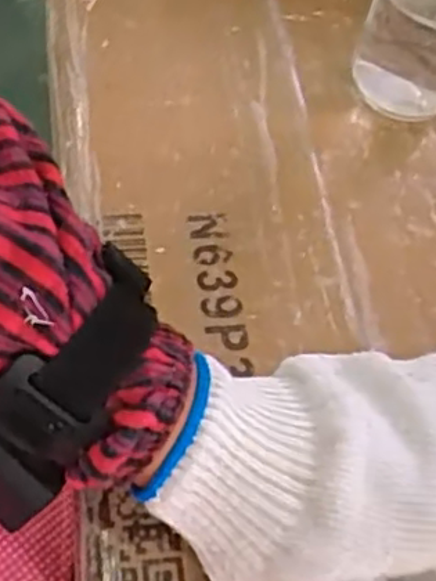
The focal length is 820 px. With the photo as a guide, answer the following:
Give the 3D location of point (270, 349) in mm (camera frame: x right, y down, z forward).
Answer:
(21, 24, 337)

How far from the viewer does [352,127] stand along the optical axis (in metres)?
0.395

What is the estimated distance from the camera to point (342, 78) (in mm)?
412

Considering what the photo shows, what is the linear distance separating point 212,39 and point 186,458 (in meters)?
0.241

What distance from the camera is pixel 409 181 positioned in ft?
1.253

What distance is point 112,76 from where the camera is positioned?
400mm

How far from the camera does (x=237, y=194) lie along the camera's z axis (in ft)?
1.216

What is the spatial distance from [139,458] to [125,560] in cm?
5.7

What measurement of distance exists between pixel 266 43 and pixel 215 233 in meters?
0.113

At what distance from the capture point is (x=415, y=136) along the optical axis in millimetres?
396

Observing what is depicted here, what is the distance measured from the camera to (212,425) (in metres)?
0.263

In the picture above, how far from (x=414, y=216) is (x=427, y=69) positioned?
8.5 centimetres

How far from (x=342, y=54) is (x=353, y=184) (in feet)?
0.268

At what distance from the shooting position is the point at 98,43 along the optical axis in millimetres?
408

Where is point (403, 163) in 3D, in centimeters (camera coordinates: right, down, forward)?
(8.6, -6.0, 38.7)

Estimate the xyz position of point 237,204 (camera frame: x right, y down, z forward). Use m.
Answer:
(0.008, -0.039, 0.368)

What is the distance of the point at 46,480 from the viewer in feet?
0.939

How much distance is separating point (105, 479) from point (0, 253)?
0.243ft
